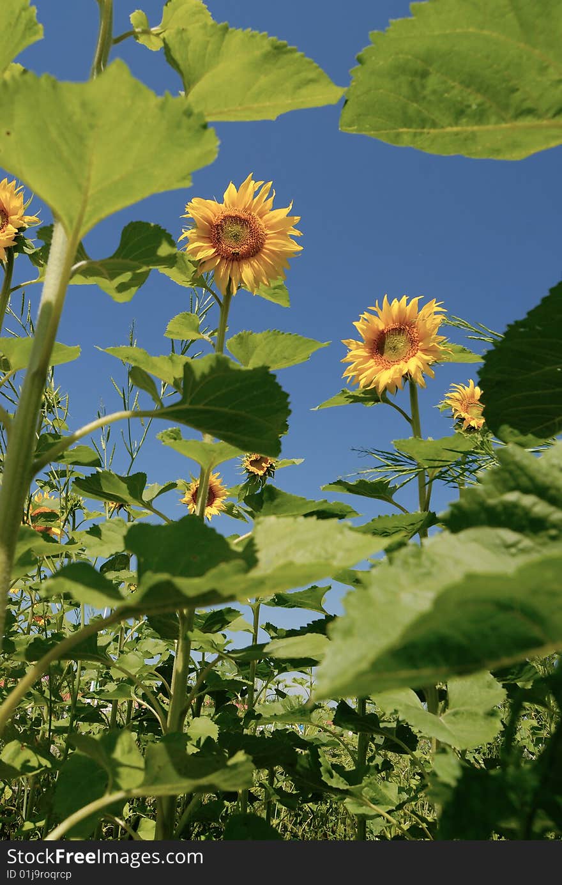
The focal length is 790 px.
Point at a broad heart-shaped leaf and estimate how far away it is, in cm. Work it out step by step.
Position in the image: (234, 567)
Opposite edges: (139, 569), (385, 544)
Apparent span = √((385 − 139)² + (569 − 544)²) = 247 px
Actual span ≈ 21.1 cm
Distance from the camera = focal length × actual span ÷ apparent span = 790 × 21.1 ÷ 247 = 67.5 cm
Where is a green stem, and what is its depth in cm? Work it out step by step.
Position in the image: (417, 436)
Opposite edges: (410, 379), (424, 537)
Apparent span = √((424 − 410)² + (537 − 379)²) = 159 px
Actual span ≈ 28.4 cm
Distance from the camera = focal length × actual span ÷ apparent span = 790 × 28.4 ÷ 159 = 141.1 cm
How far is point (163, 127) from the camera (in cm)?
68.0
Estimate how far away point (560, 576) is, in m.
0.500
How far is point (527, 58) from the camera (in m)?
0.679
